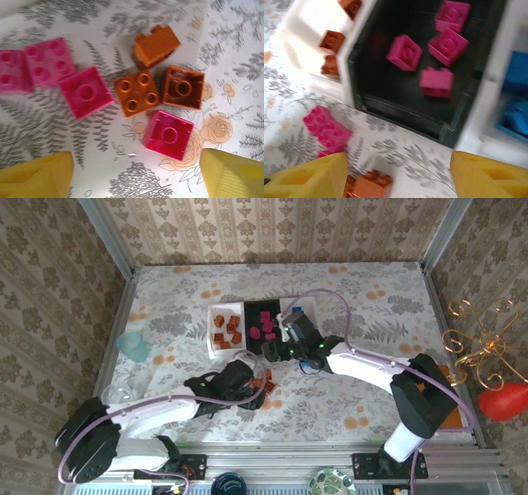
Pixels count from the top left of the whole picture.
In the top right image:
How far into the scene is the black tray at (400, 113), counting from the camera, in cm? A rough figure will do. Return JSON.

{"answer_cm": 16}

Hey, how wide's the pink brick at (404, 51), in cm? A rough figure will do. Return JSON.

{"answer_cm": 4}

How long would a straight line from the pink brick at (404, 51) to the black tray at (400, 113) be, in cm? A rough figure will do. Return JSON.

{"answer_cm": 8}

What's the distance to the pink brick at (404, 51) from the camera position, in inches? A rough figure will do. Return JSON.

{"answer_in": 8}

